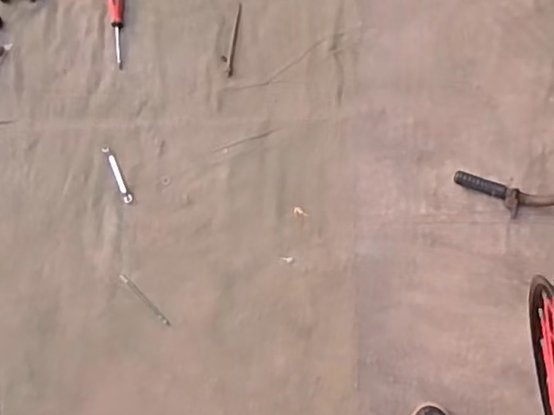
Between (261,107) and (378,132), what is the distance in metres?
0.26

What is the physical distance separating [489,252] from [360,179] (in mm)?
304

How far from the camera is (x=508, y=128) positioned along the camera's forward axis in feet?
3.80

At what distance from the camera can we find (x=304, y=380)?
1.16 metres

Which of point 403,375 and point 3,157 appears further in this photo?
point 3,157

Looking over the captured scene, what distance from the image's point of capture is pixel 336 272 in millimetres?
1193

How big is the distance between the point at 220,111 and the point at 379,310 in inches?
21.61

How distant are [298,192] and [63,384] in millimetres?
649

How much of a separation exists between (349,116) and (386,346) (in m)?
0.49

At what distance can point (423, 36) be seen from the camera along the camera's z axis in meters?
1.24

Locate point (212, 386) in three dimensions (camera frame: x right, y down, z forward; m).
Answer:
(-0.134, 0.379, 1.173)

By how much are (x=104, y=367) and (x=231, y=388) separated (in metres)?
0.27

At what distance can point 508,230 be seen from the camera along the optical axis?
1.16 metres

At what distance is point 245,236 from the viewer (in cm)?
122.8

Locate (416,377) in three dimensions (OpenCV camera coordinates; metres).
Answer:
(0.285, 0.349, 1.123)

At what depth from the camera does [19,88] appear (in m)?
1.34

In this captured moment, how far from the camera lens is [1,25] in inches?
53.40

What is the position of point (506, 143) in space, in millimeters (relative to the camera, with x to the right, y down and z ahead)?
(459, -121, 1152)

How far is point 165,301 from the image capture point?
1.22 m

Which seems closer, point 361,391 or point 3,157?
point 361,391

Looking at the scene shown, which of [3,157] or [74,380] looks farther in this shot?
[3,157]
